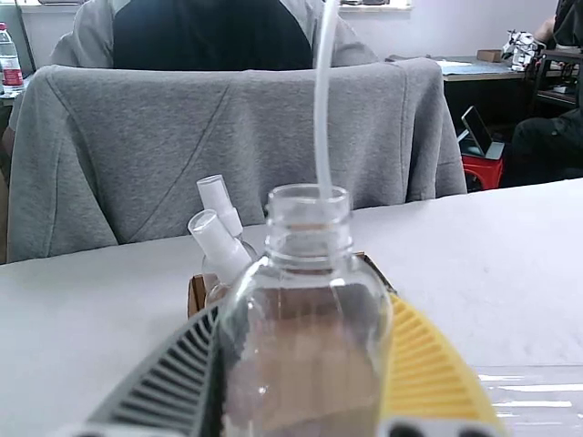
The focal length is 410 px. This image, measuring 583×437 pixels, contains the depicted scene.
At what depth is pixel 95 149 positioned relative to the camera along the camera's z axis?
0.49m

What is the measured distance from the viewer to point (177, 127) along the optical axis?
1.644 ft

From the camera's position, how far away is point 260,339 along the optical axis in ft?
0.32

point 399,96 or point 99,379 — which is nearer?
point 99,379

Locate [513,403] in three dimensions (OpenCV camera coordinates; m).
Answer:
(0.162, 0.134, 0.304)

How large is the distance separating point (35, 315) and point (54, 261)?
10.5 cm

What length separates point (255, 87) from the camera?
1.633 ft

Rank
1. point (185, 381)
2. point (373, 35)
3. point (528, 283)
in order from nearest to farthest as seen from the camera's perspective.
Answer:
1. point (185, 381)
2. point (528, 283)
3. point (373, 35)

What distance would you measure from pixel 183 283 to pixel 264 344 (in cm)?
38.8

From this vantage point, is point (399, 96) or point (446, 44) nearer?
point (399, 96)

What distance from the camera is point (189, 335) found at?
9.9cm

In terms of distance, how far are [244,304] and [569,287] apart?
1.409ft

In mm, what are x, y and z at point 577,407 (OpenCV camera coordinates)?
(205, 134, 294)

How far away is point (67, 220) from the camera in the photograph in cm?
51.7

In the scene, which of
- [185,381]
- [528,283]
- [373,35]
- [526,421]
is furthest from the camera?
[373,35]

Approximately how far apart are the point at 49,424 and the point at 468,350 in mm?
336

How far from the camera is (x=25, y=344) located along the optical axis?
392mm

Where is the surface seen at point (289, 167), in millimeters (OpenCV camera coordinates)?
(-6, -75, 562)

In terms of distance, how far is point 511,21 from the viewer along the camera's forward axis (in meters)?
2.63

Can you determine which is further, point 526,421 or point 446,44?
point 446,44

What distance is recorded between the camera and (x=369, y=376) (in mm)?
92

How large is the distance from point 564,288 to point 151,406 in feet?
1.47

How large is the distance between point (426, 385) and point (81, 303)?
44.3 centimetres
